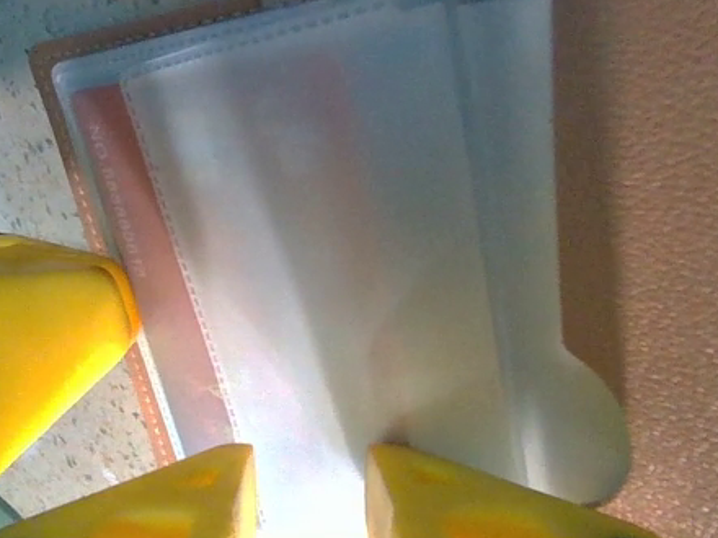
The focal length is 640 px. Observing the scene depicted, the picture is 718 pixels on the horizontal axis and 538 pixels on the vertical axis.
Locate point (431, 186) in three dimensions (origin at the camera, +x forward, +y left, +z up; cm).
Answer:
(7.5, -0.8, 1.0)

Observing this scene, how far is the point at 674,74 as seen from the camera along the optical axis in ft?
0.210

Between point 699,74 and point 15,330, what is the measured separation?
8.9 cm

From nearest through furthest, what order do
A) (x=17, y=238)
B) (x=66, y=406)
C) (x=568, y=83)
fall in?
(x=568, y=83) → (x=66, y=406) → (x=17, y=238)

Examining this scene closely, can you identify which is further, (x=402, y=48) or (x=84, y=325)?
(x=84, y=325)

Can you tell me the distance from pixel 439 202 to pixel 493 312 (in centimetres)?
1.5

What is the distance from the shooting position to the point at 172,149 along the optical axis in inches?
3.58

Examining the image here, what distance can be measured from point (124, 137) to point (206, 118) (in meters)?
0.021

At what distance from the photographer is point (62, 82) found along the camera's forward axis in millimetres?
115

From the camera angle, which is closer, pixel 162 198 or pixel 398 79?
pixel 398 79

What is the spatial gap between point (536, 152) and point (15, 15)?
112 mm

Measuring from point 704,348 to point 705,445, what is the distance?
13mm

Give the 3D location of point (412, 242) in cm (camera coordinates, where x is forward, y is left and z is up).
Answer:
(7.8, -0.6, 0.3)

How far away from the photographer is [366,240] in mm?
80

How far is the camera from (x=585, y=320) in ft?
0.251

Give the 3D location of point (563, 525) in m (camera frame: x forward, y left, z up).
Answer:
(0.069, -0.021, -0.027)

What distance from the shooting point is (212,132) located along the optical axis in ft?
0.276

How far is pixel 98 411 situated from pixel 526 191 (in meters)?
0.151

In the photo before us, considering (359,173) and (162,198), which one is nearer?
(359,173)

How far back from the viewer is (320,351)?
0.091 meters

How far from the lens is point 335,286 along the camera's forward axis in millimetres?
85

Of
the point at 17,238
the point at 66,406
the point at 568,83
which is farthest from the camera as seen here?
the point at 17,238

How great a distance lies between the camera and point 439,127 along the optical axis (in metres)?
0.072
